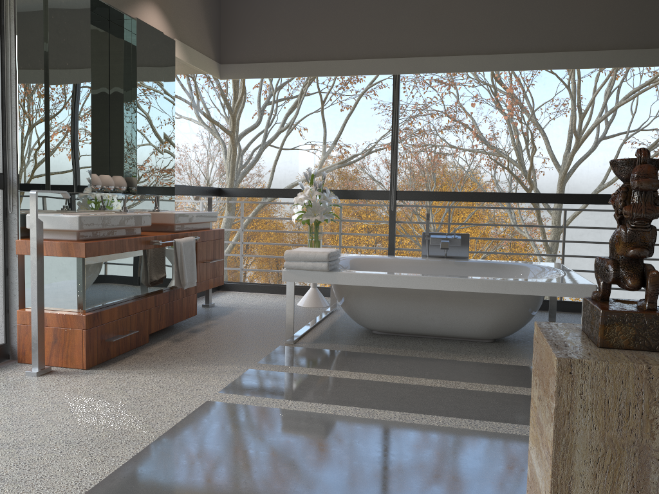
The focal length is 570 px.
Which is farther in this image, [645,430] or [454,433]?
[454,433]

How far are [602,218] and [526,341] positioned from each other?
340 cm

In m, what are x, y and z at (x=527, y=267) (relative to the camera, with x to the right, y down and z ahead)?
(1.55, 0.21, 4.47)

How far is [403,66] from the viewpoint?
17.7 ft

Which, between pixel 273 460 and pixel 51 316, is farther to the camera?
pixel 51 316

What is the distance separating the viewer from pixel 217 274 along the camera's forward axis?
189 inches

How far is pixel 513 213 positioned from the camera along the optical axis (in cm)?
1943

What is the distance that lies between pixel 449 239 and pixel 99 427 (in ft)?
10.7

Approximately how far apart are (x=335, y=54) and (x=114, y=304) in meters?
3.32

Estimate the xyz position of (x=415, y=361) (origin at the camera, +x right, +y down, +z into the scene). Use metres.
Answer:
(0.53, 0.73, 3.49)

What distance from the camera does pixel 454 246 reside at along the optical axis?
16.0 feet

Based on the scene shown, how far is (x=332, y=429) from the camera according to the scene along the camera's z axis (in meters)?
2.41

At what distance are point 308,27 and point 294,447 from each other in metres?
4.44

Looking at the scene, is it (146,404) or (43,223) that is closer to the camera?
(146,404)

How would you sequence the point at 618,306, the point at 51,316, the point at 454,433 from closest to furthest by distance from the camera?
the point at 618,306, the point at 454,433, the point at 51,316

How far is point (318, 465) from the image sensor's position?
2.08 meters

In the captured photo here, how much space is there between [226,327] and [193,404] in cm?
165

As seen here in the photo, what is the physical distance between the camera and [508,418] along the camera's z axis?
2582 mm

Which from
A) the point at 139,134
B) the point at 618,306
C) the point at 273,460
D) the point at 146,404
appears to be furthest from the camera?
the point at 139,134

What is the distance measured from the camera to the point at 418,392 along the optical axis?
2.92 m

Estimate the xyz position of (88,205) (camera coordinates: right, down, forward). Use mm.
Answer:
(-1627, -242, 3852)

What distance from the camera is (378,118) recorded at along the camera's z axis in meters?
7.50

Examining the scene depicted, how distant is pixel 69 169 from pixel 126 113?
901 millimetres
